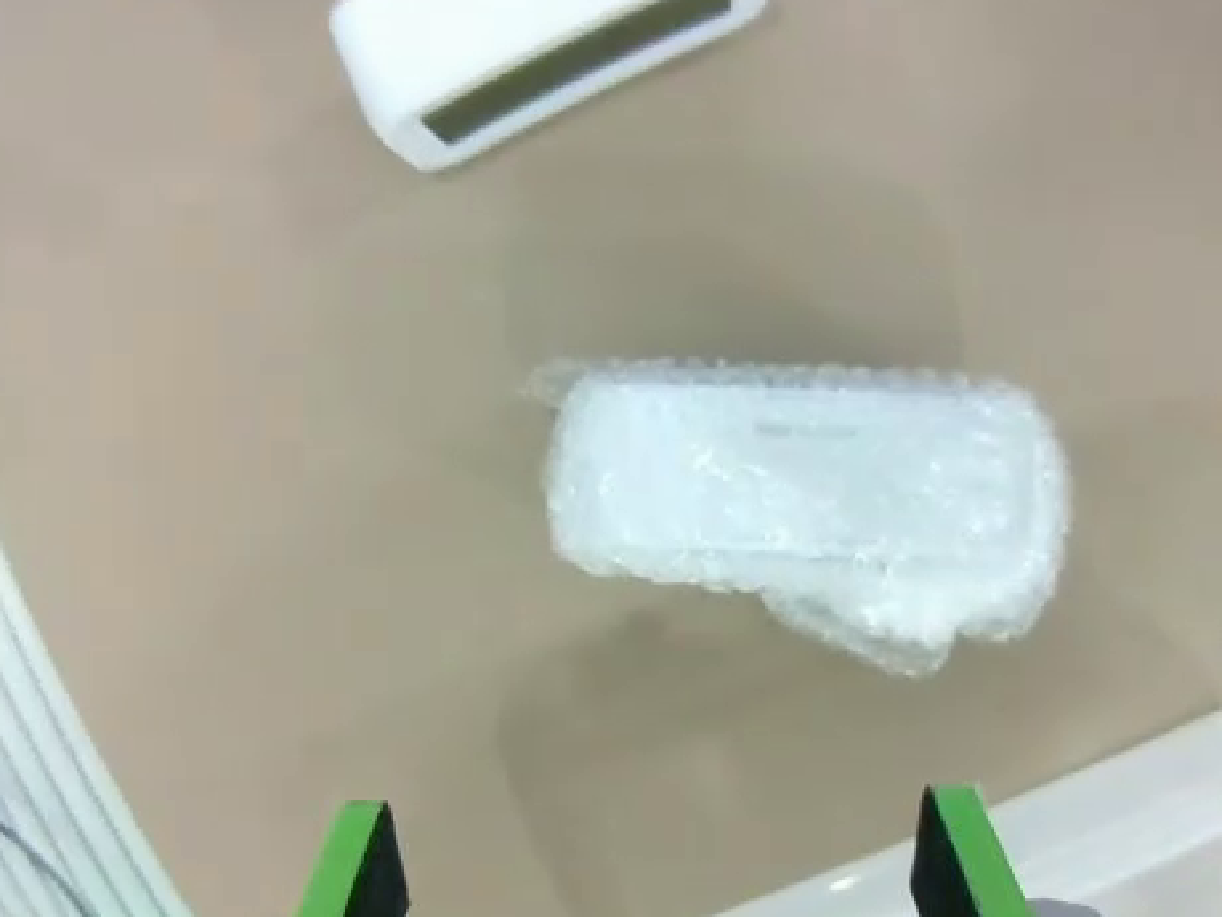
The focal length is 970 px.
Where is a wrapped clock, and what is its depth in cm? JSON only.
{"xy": [806, 511], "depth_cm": 26.8}
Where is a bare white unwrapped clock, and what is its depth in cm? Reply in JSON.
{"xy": [553, 17], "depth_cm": 25.6}
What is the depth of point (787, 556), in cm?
27.0
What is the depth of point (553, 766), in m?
0.38
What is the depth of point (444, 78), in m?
0.26
